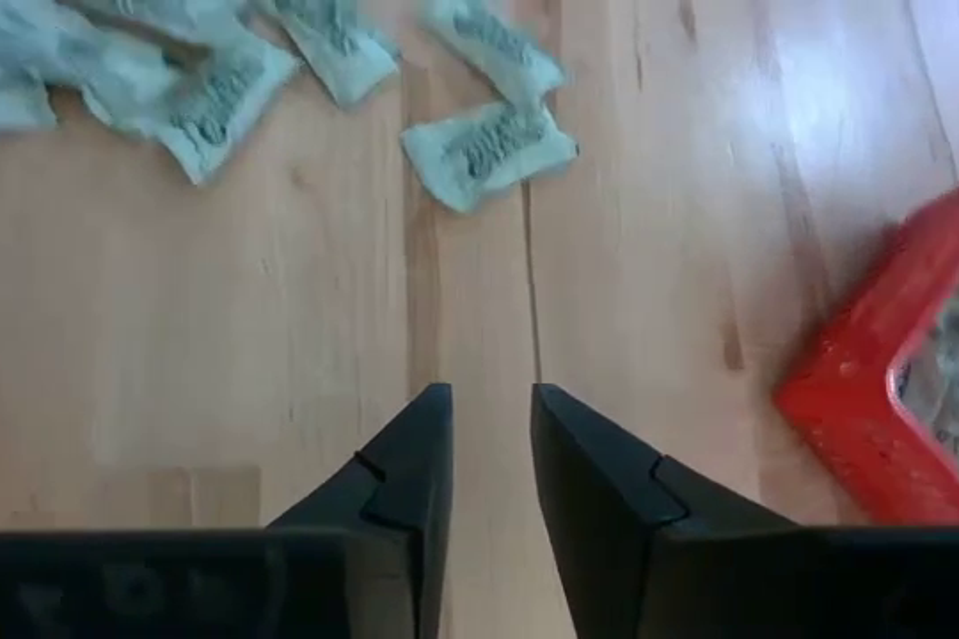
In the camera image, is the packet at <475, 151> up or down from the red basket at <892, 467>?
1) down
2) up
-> 2
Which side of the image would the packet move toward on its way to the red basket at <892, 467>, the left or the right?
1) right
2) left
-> 1
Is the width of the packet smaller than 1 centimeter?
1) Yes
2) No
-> 2
